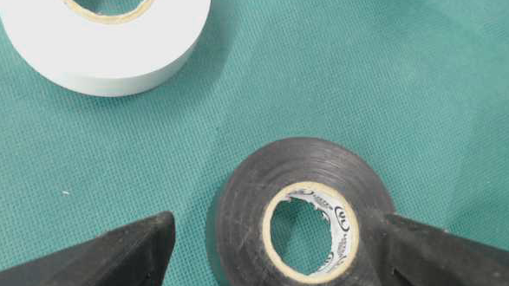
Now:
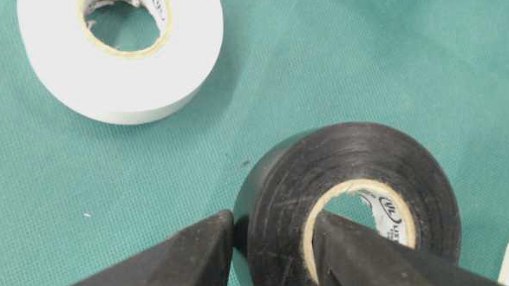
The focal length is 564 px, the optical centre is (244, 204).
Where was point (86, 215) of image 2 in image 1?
[64, 192]
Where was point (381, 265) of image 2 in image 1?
on the gripper
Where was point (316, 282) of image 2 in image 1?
moved
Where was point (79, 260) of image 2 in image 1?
[57, 241]
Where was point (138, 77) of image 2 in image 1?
[118, 42]
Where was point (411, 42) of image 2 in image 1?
[414, 12]
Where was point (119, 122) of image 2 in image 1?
[100, 92]
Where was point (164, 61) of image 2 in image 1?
[147, 24]
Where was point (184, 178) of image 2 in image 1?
[171, 153]
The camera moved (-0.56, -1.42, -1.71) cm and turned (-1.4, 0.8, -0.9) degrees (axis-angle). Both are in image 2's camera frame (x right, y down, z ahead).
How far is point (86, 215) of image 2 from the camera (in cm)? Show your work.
Match in image 1: (64, 192)
Lens distortion: small
Without the rotation = (64, 192) rotated by (1.4, -0.8, 0.9) degrees = (55, 175)
Shift in y = 175 − 215 = -40 px
Pixels from centre = 175 − 204 = -29 px
Depth = (focal length × move down − pixels from centre × move ahead) / shift = (564 × (-1.42) − (-29) × (-1.71)) / (-40) = (-800.88 − 49.59) / (-40) = -850.47 / (-40) = 21.3 cm
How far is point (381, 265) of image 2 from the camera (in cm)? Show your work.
Match in image 1: it moves with the camera, so can't triangulate
Depth by eye ≈ 10.2 cm
